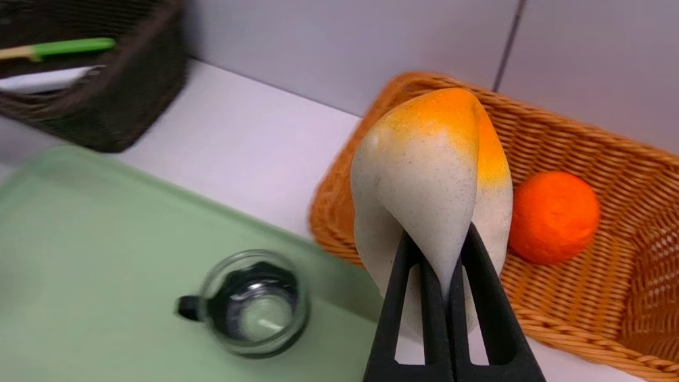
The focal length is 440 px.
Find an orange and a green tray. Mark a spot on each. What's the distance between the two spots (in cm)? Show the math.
Orange: at (552, 217), depth ≈ 33.2 cm
Green tray: at (95, 379), depth ≈ 33.1 cm
Difference across the image ≈ 36.8 cm
Depth difference = 33.2 − 33.1 = 0.1 cm
Straight-line distance = √(difference across the image² + depth difference²) = √(36.8² + 0.1²) = 36.8 cm
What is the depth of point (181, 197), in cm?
41.5
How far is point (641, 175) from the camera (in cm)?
36.8
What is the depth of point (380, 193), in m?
0.116
